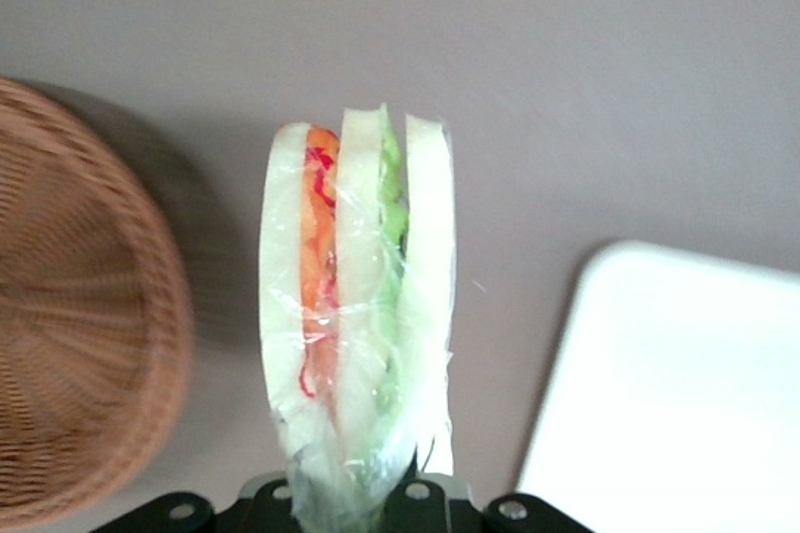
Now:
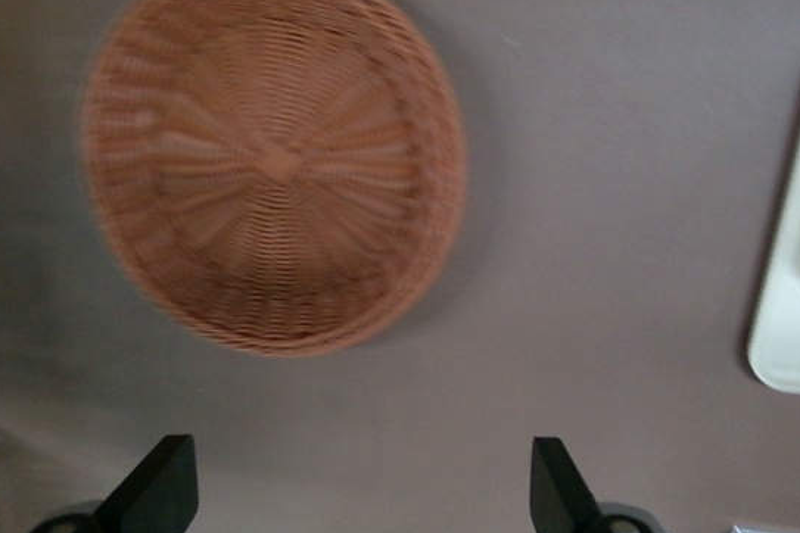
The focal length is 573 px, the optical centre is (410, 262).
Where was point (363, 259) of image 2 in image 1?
[87, 410]
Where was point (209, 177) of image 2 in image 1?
out of view
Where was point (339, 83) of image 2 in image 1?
[53, 214]
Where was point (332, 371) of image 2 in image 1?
[55, 524]
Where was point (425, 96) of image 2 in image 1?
[143, 254]
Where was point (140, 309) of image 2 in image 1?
out of view
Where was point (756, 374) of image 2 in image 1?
out of view
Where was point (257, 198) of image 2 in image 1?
out of view
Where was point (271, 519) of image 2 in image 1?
out of view
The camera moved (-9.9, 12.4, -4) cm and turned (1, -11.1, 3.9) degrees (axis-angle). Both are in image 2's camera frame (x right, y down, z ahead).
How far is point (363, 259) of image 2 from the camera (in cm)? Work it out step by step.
Same point in image 1: (87, 410)
Lens distortion: small
Without the rotation = (87, 410) rotated by (-1, 11.1, -3.9) degrees = (229, 425)
Disparity in y = 425 - 259 = 166 px
Pixels from centre = 425 - 262 = 163 px
Depth = (focal length · move down - pixels from centre · move ahead) / disparity = (573 · 12.4 - 163 · (-4)) / 166 = (7105.2 - (-652)) / 166 = 7757.2 / 166 = 46.7 cm
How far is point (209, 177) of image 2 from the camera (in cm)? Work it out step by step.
Same point in image 1: out of view, so can't triangulate
Estimated depth ≈ 46.7 cm
